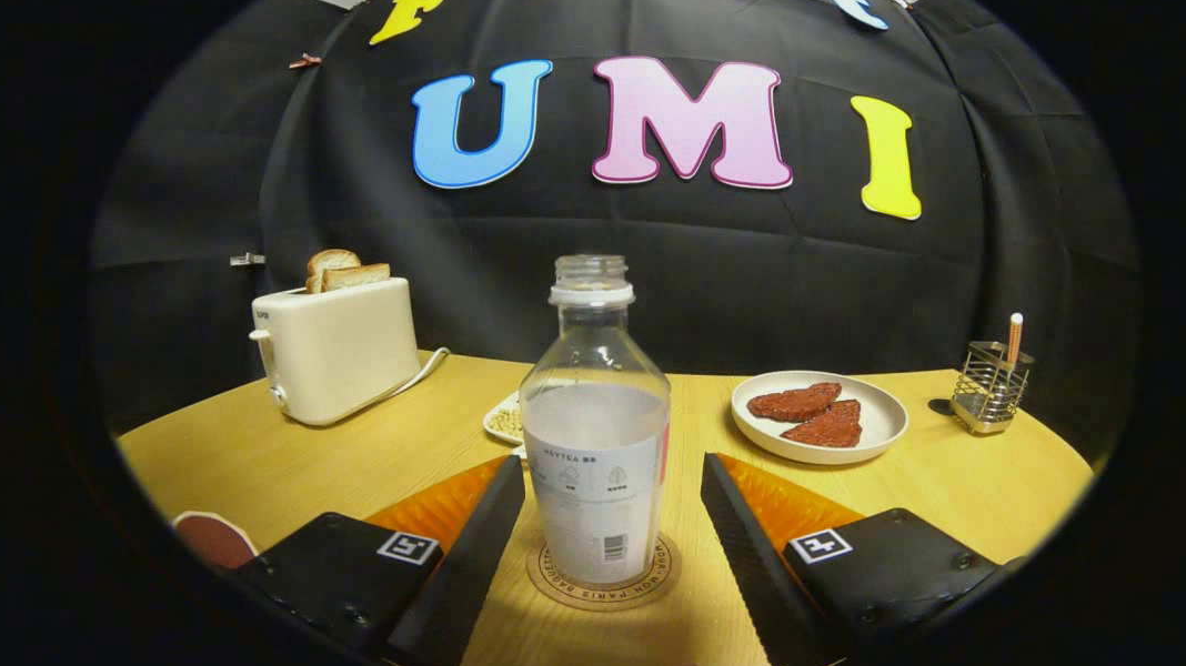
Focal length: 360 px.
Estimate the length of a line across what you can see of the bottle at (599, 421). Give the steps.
Actual size: about 5.2 cm
Endpoints: (521, 421), (670, 421)
Apparent size = 670 - 521 = 149 px
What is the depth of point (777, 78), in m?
0.49
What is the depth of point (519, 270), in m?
0.62
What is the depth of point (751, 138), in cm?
52.3
